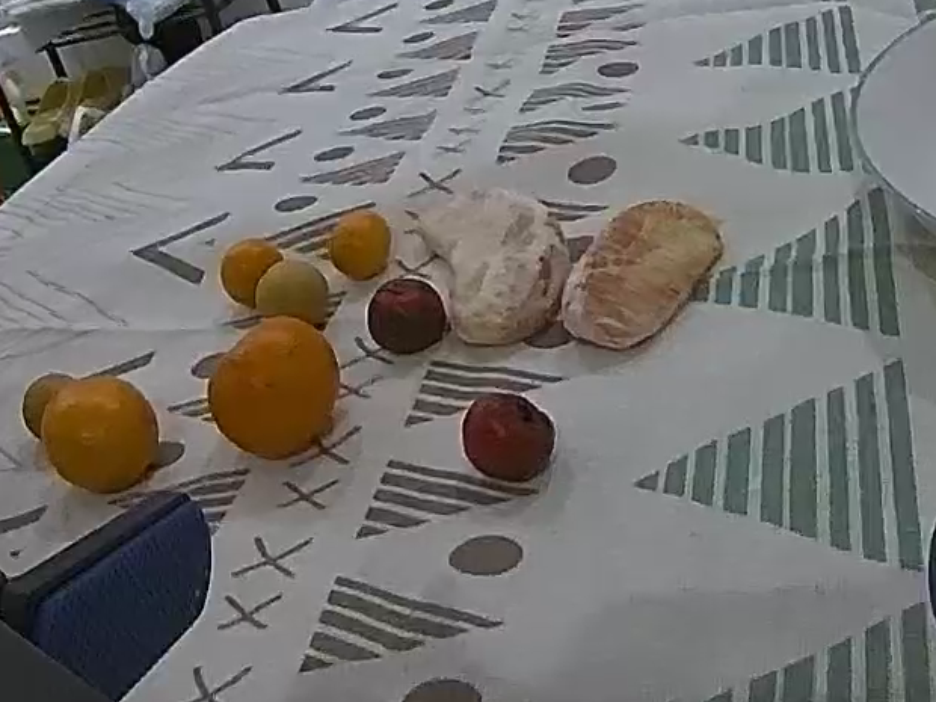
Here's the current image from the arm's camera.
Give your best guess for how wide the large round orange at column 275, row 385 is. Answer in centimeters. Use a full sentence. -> The large round orange at column 275, row 385 is roughly 4.2 cm across.
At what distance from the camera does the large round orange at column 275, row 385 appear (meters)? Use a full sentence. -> Seen from the camera, the large round orange at column 275, row 385 lies at a depth of 0.324 m.
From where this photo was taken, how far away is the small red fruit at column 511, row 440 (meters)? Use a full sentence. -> Seen from the camera, the small red fruit at column 511, row 440 lies at a depth of 0.298 m.
